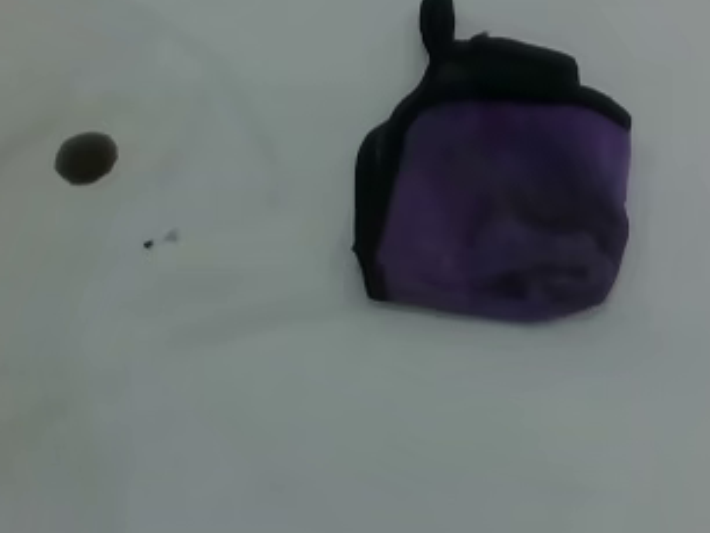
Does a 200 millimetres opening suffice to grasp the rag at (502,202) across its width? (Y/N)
Y
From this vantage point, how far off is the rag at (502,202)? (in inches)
22.3 inches
